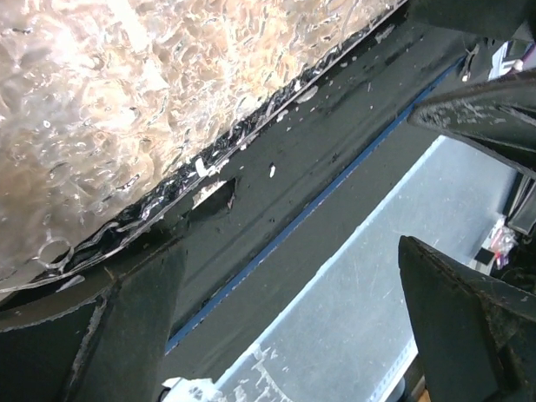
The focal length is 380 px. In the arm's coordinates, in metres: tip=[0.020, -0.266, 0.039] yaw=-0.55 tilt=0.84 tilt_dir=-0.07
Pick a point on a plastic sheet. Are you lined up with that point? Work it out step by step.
Plastic sheet: at (86, 82)
Going straight down, the gripper lands at: (234, 209)
Gap right in the picture: about -0.050 m
Gap up in the picture: about 0.066 m
Picture right, in the arm's axes = (cos(yaw), sin(yaw)) = (cos(-0.55), sin(-0.55)) = (0.853, -0.523)
Picture up, in the arm's axes = (-sin(yaw), cos(yaw)) = (0.523, 0.853)
Move = gap right * picture right + gap up * picture up = -0.050 * (0.853, -0.523) + 0.066 * (0.523, 0.853) = (-0.008, 0.082) m
Target = tip + move = (0.020, -0.266) + (-0.008, 0.082) = (0.012, -0.184) m
Distance to move = sqrt((-0.008)^2 + 0.082^2) = 0.082 m
Lined up (within 0.02 m)? 0.082 >= 0.02, so no
